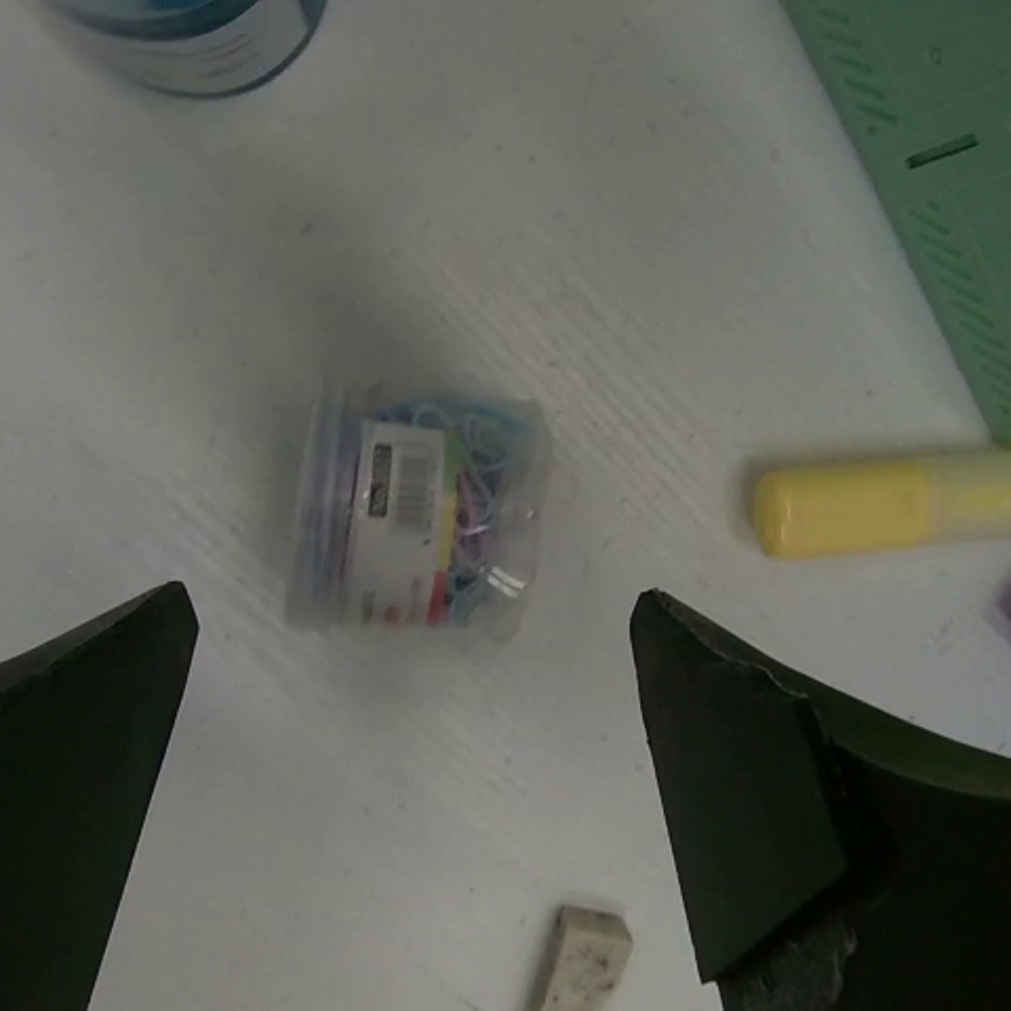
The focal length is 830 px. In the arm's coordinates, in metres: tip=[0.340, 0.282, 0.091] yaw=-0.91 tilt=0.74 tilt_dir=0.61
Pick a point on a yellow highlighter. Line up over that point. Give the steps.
Yellow highlighter: at (965, 496)
Where the gripper would land: (410, 582)
Offset right in the image ~ 0.144 m
Offset up in the image ~ 0.014 m
Image right, in the arm's axes = (cos(yaw), sin(yaw)) = (cos(-0.91), sin(-0.91)) = (0.614, -0.790)
Image up, in the arm's axes = (-sin(yaw), cos(yaw)) = (0.790, 0.614)
Move = offset right * image right + offset up * image up = 0.144 * (0.614, -0.790) + 0.014 * (0.790, 0.614) = (0.099, -0.105) m
New position = tip + move = (0.340, 0.282) + (0.099, -0.105) = (0.439, 0.177) m
Length of the move = sqrt(0.099**2 + (-0.105)**2) = 0.144 m
Already lined up (within 0.02 m)? 0.144 >= 0.02, so no
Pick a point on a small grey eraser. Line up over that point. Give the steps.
Small grey eraser: at (592, 942)
Where the gripper would land: (410, 582)
Offset right in the image ~ 0.054 m
Offset up in the image ~ -0.120 m
Image right, in the arm's axes = (cos(yaw), sin(yaw)) = (cos(-0.91), sin(-0.91)) = (0.614, -0.790)
Image up, in the arm's axes = (-sin(yaw), cos(yaw)) = (0.790, 0.614)
Move = offset right * image right + offset up * image up = 0.054 * (0.614, -0.790) + (-0.120) * (0.790, 0.614) = (-0.062, -0.116) m
New position = tip + move = (0.340, 0.282) + (-0.062, -0.116) = (0.278, 0.166) m
Length of the move = sqrt((-0.062)**2 + (-0.116)**2) = 0.132 m
Already lined up (within 0.02 m)? 0.132 >= 0.02, so no
